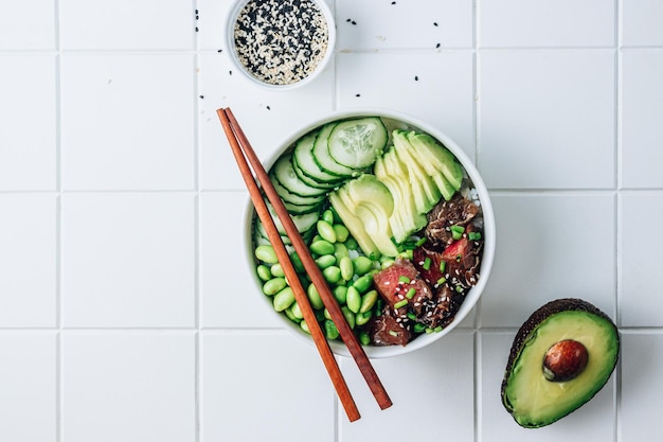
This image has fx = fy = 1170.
Q: For my lab report, what is the width of the white ceramic bowl at [487, 231]?
A: Approximately 17 cm.
Q: Give the true size of the wooden chopstick at [291, 275] along its longest axis.
A: Approximately 23 cm.
Q: What's the grasp width for the pair of chopsticks at [309, 267]?
A: Approximately 2 cm.
